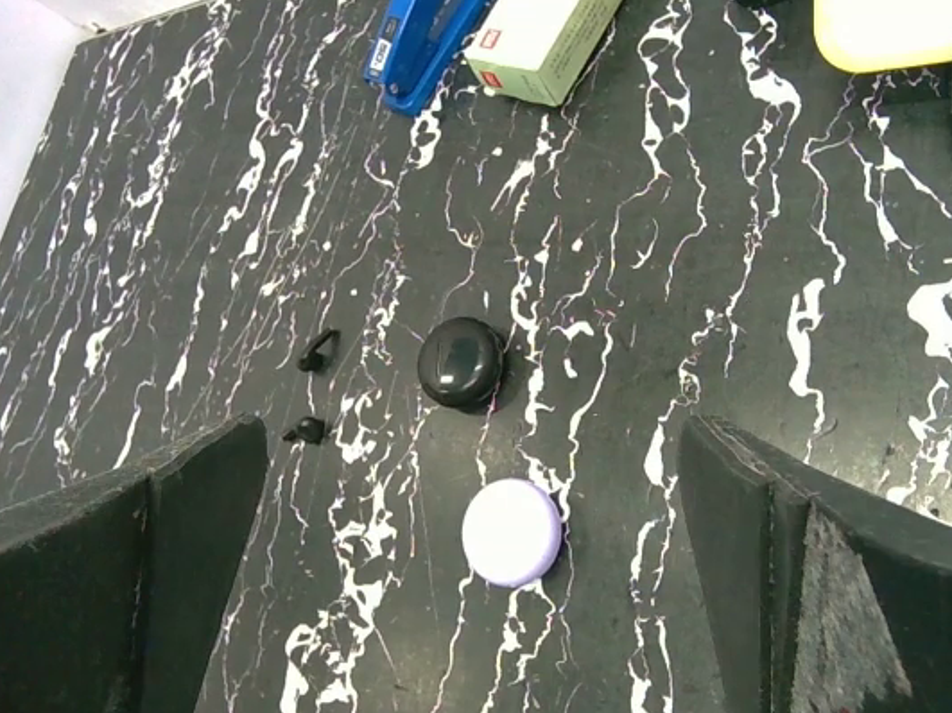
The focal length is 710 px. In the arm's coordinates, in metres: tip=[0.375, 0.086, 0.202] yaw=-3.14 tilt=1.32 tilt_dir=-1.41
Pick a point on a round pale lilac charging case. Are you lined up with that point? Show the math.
Round pale lilac charging case: pixel (513, 529)
Spot straight below the gripper: (709, 529)
Gap right in the picture ≈ -0.084 m
Gap up in the picture ≈ 0.003 m
Picture right, in the arm's axes = (cos(yaw), sin(yaw)) = (cos(-3.14), sin(-3.14)) = (-1.000, -0.002)
Picture up, in the arm's axes = (-sin(yaw), cos(yaw)) = (0.002, -1.000)
Move = gap right × picture right + gap up × picture up = -0.084 × (-1.000, -0.002) + 0.003 × (0.002, -1.000) = (0.084, -0.003) m
Goal = tip + move = (0.375, 0.086) + (0.084, -0.003) = (0.459, 0.083) m
Distance to move = √(0.084² + (-0.003)²) = 0.084 m
Lined up (within 0.02 m)? 0.084 ≥ 0.02, so no
